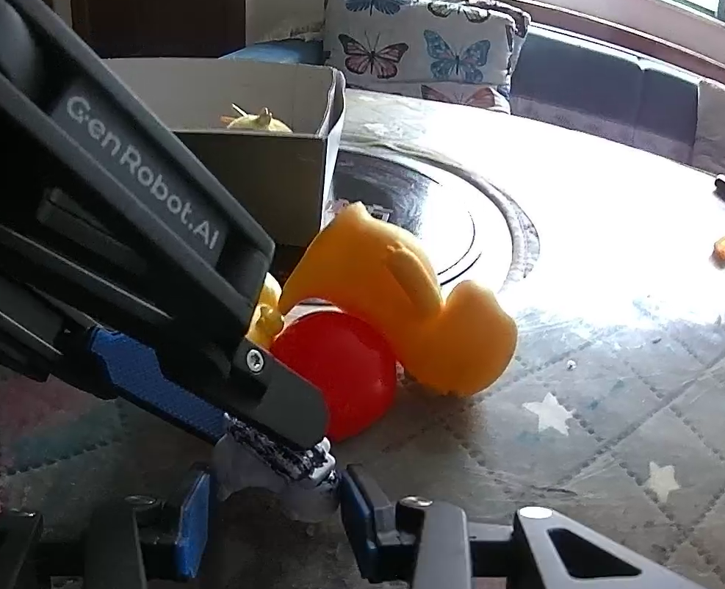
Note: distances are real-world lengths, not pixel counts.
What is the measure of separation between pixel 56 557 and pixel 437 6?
1.735m

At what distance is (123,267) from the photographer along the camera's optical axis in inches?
3.15

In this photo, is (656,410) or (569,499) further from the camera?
(656,410)

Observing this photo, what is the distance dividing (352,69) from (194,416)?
63.29 inches

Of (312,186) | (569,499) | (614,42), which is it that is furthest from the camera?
(614,42)

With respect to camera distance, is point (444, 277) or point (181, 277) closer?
point (181, 277)

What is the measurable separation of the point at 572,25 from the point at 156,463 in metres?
2.320

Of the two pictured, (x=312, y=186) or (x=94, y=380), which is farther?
(x=312, y=186)

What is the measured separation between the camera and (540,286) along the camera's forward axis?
11.99 inches

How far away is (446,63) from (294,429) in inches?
63.62

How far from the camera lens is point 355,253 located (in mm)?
206

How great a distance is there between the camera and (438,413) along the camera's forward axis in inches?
8.40

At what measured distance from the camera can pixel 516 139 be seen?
1.796 ft

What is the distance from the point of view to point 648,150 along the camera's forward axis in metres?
1.718

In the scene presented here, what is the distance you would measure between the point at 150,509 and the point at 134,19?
8.599 feet

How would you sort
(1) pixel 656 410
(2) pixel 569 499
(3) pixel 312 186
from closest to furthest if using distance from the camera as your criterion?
(2) pixel 569 499 → (1) pixel 656 410 → (3) pixel 312 186

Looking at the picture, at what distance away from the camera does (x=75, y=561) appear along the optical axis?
71 millimetres

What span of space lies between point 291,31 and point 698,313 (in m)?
1.724

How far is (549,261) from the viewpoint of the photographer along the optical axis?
0.331m

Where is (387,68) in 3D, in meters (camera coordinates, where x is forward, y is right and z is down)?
(1.566, 0.093, -0.687)

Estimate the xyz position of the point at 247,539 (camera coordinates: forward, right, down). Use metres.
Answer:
(0.157, -0.035, 0.077)

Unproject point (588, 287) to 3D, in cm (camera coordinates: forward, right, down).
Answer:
(31.0, 13.7, -0.6)

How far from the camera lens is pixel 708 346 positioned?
277 mm
